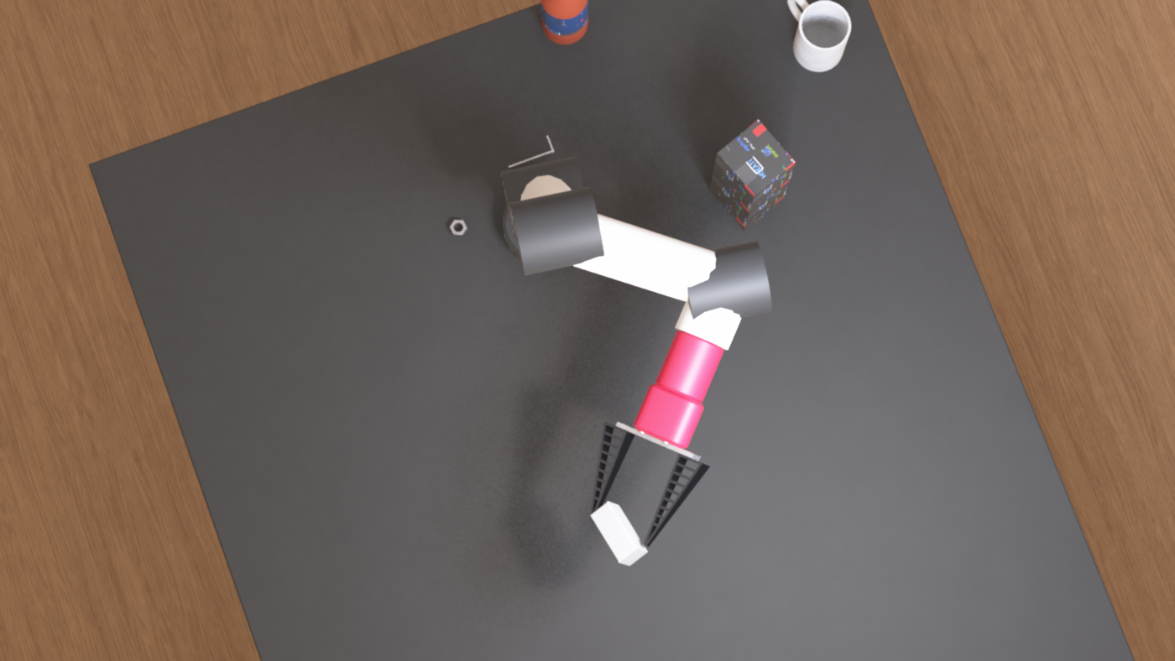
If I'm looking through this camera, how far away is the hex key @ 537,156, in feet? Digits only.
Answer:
11.2
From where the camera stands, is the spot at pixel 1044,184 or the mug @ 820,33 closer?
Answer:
mug @ 820,33
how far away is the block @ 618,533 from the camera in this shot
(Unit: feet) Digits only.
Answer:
10.1
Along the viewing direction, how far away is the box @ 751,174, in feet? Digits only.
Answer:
10.5
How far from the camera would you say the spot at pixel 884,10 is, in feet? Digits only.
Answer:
14.5
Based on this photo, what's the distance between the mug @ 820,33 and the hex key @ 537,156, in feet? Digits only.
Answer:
1.3
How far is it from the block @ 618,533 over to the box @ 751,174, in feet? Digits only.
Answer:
1.6
